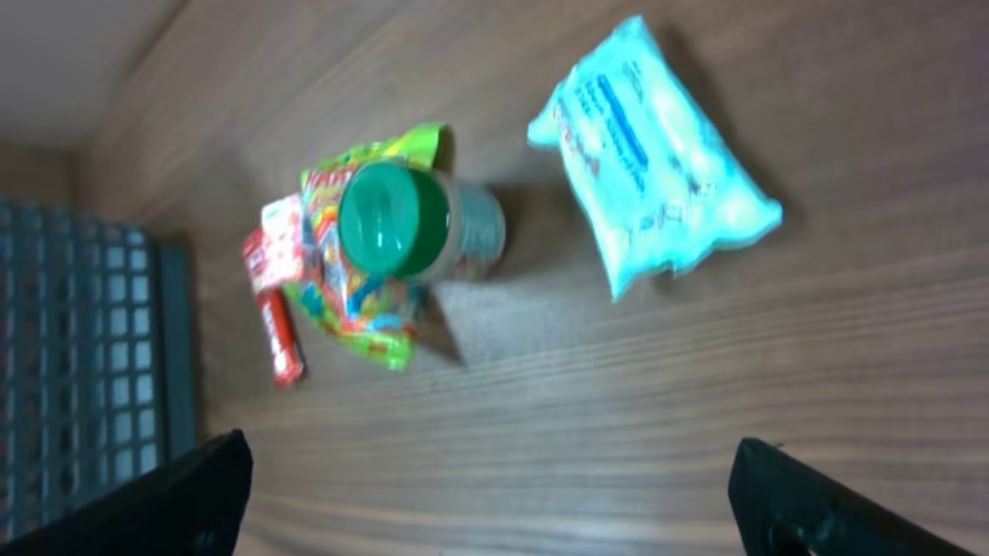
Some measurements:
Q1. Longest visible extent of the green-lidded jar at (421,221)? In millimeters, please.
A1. 99 mm.

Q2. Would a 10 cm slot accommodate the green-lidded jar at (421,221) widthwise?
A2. yes

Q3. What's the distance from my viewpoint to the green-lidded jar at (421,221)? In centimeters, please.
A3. 25.7 cm.

